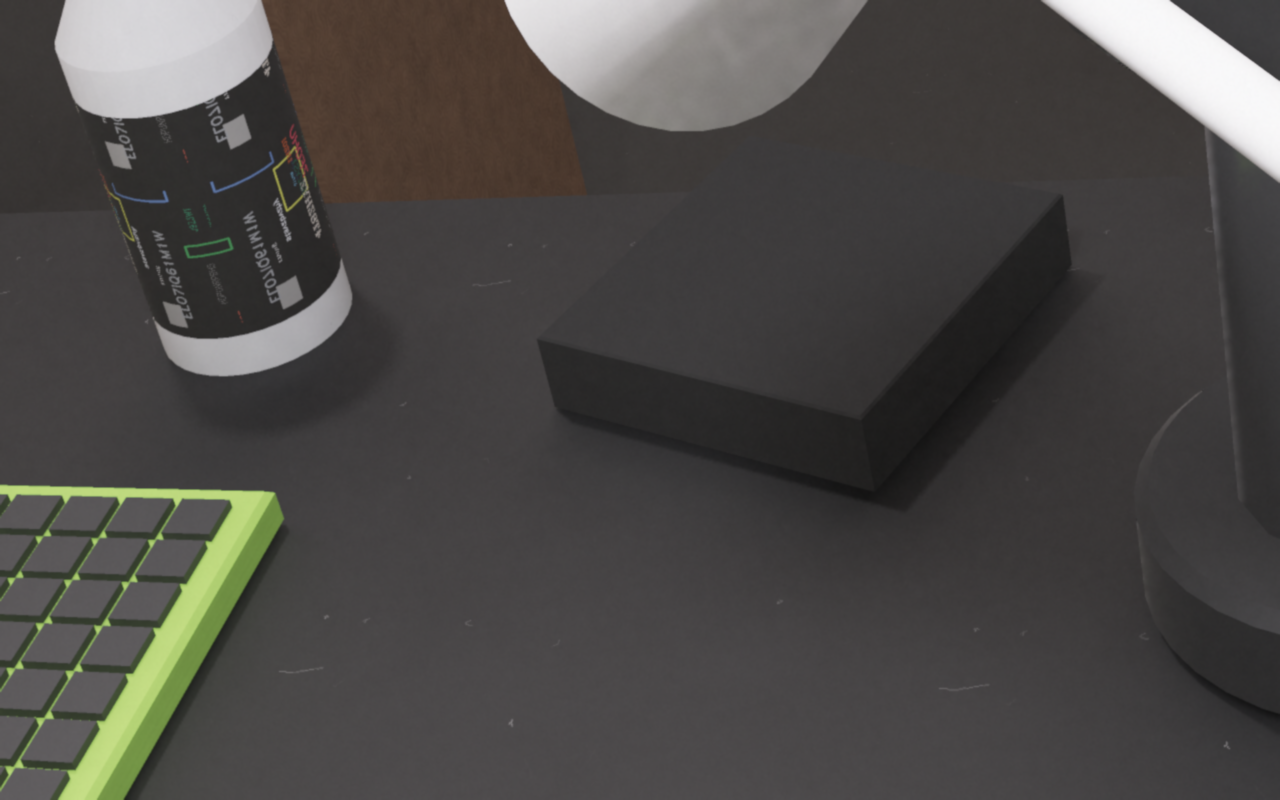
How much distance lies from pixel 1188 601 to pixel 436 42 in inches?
62.92

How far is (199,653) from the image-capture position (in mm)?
789

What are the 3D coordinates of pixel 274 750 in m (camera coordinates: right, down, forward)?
(-0.100, 0.095, 0.757)

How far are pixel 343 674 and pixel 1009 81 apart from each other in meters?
2.13

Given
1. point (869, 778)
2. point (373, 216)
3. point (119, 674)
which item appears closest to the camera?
point (869, 778)

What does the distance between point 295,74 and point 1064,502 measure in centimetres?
127.9

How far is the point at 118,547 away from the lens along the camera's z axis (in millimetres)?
817

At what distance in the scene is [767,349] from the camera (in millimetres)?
815

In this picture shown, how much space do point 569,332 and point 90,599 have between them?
163 millimetres

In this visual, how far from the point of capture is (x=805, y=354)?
809 millimetres

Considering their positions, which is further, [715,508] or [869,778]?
[715,508]

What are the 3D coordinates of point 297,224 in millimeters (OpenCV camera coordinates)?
(-110, -56, 894)

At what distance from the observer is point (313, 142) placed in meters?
2.00

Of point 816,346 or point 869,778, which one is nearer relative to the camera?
point 869,778

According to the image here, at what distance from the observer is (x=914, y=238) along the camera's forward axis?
0.85m

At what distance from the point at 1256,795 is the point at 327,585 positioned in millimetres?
280

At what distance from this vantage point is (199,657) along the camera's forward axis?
789mm

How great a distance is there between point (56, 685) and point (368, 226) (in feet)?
0.83

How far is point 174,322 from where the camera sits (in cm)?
90.6

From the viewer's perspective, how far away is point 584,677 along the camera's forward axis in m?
0.76

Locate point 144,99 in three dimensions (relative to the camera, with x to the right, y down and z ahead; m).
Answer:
(-0.152, -0.092, 0.850)

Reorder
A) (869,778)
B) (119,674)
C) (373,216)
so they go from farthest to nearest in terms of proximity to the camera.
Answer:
(373,216)
(119,674)
(869,778)
